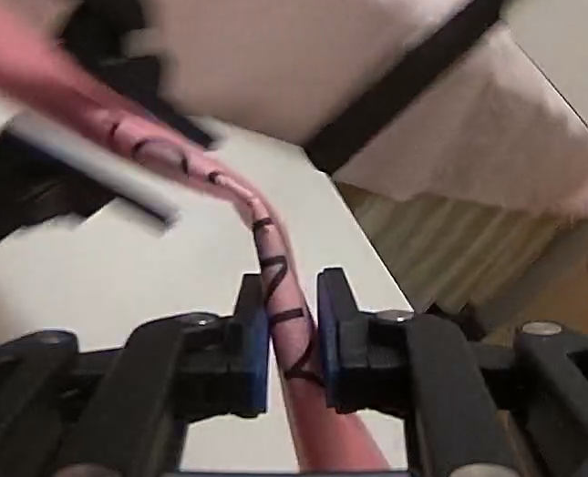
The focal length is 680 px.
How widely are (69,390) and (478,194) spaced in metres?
0.756

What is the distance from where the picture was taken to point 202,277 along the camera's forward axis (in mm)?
333

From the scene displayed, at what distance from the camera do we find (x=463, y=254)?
0.923m

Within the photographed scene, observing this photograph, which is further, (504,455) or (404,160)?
(404,160)

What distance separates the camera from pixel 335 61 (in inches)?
19.16

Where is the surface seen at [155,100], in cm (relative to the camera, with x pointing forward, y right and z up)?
(14.2, -3.0, 2.9)

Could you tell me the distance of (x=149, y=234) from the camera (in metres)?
0.325

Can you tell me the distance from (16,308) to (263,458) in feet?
0.387

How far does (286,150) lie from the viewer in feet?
1.659

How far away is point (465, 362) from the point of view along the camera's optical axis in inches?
3.57

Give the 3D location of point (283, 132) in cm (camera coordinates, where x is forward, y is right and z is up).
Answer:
(51.5, -0.8, 8.1)

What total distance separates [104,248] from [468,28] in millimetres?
324

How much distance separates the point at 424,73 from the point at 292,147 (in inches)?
4.58

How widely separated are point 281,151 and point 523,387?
0.415m

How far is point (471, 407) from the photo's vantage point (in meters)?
0.075

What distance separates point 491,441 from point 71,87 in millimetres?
106

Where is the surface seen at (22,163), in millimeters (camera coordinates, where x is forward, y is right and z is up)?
(121, -52, 13)

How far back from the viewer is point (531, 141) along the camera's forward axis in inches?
30.50

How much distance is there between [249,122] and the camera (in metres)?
0.484
